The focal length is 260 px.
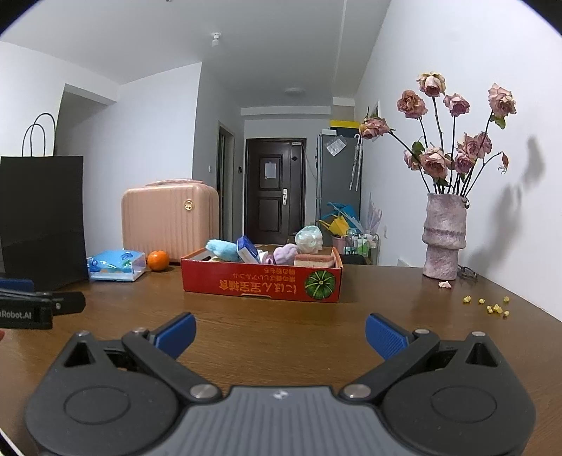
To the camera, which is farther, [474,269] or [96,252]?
[96,252]

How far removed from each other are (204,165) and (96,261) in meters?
2.92

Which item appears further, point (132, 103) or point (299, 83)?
point (299, 83)

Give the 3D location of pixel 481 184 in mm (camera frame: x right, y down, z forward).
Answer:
(678, -235, 673)

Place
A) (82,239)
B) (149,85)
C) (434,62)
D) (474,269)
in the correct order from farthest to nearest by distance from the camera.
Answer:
(149,85) → (434,62) → (474,269) → (82,239)

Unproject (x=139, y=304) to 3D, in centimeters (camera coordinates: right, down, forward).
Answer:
(-27.3, 9.8, 44.2)

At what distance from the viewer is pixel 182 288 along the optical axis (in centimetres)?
54.7

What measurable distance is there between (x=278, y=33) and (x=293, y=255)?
104.53 inches

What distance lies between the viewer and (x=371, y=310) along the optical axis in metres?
0.46

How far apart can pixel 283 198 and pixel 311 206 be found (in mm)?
559

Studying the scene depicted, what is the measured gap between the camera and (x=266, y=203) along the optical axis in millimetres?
5017

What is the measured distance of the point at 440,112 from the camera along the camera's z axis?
0.92 m

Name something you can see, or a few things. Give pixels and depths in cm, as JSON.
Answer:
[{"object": "pale green puff", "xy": [309, 239], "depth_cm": 57.6}, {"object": "layered sponge", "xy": [314, 260], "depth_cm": 52.2}, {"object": "blue-white pack", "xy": [247, 249], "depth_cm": 55.2}, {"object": "red cardboard box", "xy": [261, 284], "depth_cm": 50.1}]

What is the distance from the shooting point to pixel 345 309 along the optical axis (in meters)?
0.46

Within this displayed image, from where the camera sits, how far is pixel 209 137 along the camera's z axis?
3.19 m

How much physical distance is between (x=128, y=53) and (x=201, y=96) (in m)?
1.15

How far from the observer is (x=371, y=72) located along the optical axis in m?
2.11

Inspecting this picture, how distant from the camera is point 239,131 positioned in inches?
175.53
